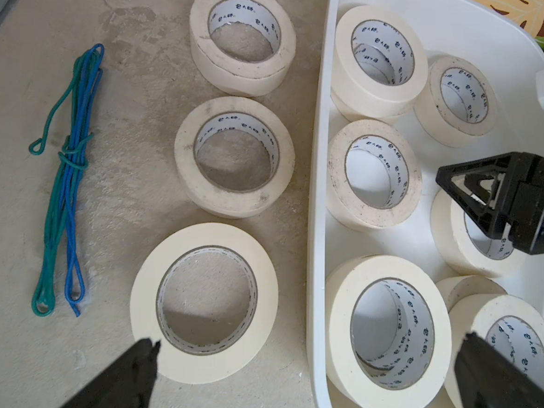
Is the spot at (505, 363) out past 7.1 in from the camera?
no
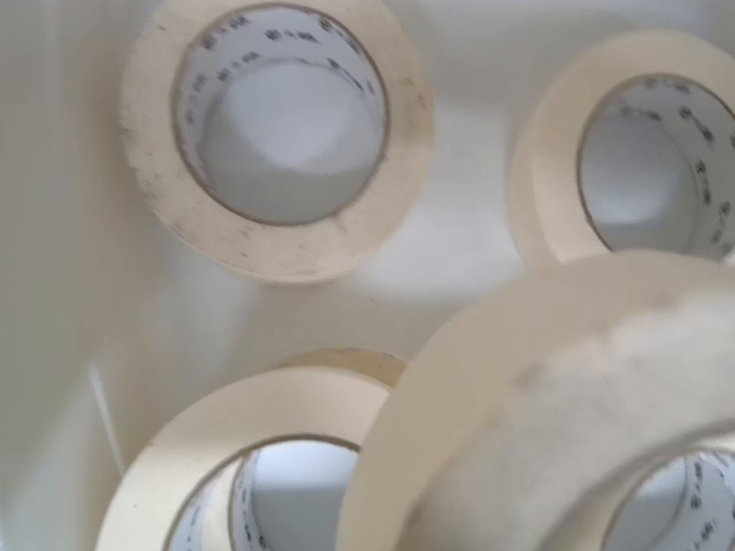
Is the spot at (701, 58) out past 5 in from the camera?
yes
